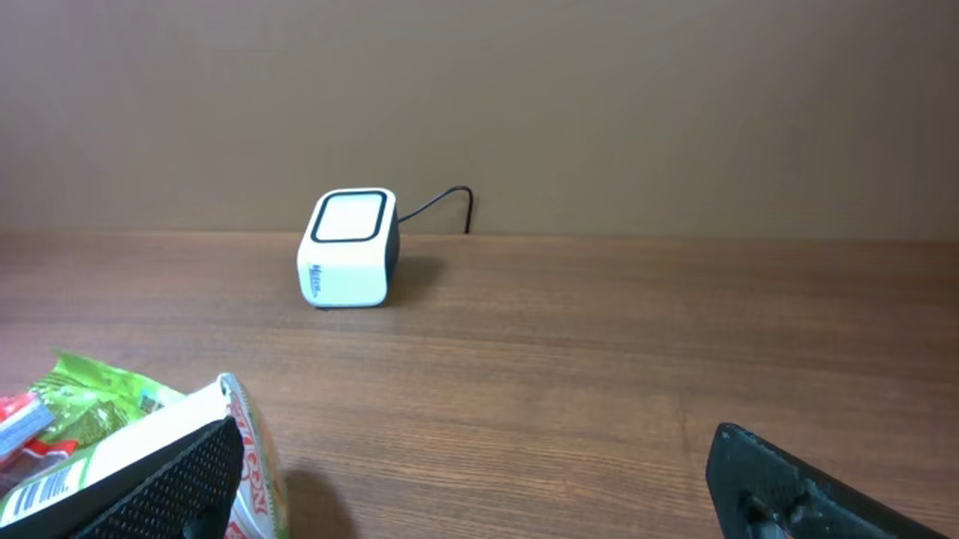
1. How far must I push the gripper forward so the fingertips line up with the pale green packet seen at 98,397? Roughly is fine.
About 20 centimetres along the axis.
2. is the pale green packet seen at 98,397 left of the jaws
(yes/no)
yes
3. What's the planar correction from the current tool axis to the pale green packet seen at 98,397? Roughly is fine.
Go 27 centimetres left and 15 centimetres down.
